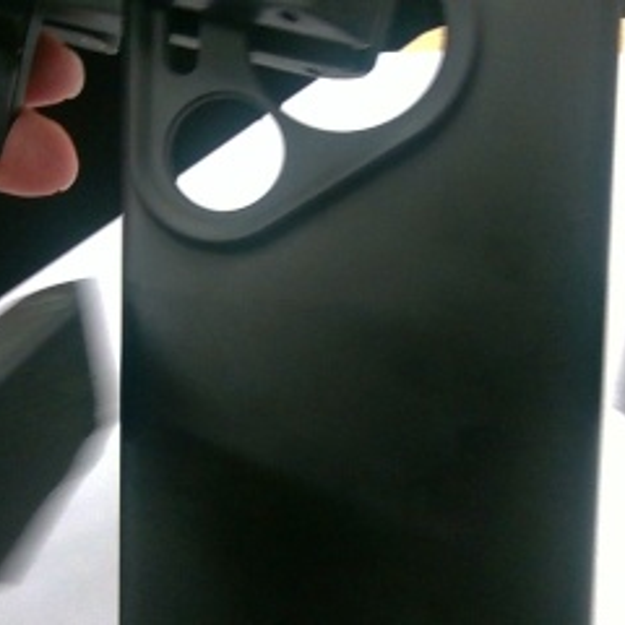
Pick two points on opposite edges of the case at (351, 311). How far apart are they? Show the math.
Actual size ≈ 7.1 cm
Opposite edges: (125, 309), (602, 315)
Size in the image = √((602 − 125)² + (315 − 309)²) = 477 px
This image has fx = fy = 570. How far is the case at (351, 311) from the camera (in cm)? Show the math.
Distance = focal length × actual size ÷ size in the image = 570 × 7.1 ÷ 477 = 8.5 cm
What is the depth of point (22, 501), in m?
0.07
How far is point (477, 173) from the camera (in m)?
0.08
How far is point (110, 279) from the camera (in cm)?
37.3
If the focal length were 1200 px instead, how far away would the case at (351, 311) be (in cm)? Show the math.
Distance = focal length × actual size ÷ size in the image = 1200 × 7.1 ÷ 477 = 17.9 cm
